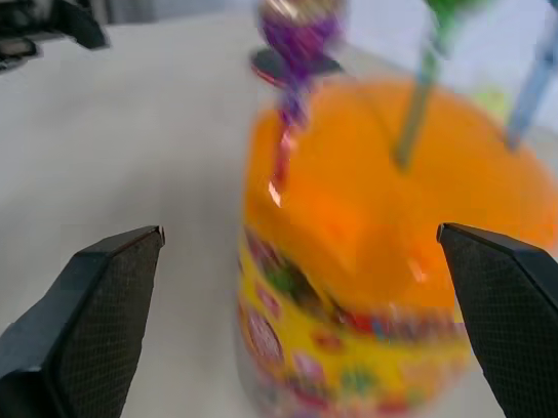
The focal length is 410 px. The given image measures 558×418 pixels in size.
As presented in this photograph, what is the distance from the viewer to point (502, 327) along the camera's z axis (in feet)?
0.248

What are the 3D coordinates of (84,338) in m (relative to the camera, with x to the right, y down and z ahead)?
(-0.031, 0.021, 0.064)

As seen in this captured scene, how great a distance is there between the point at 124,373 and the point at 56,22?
1.061ft

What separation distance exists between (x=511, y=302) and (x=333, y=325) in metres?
0.077

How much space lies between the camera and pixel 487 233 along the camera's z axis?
0.092m

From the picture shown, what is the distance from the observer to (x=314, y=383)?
0.177 m

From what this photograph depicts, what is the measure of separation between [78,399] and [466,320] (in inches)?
3.11

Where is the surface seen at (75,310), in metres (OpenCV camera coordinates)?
(-0.032, 0.016, 0.063)

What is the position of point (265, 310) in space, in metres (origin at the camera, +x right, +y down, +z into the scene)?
(-0.006, 0.043, 0.169)

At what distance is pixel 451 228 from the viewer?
10.2 cm

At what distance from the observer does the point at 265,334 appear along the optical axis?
0.179 meters

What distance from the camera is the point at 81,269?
7.2 cm

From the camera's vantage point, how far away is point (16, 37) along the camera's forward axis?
0.954 ft

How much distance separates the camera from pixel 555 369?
62 millimetres

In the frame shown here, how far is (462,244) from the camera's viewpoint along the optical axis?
0.312 ft

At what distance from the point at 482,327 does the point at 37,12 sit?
353 millimetres
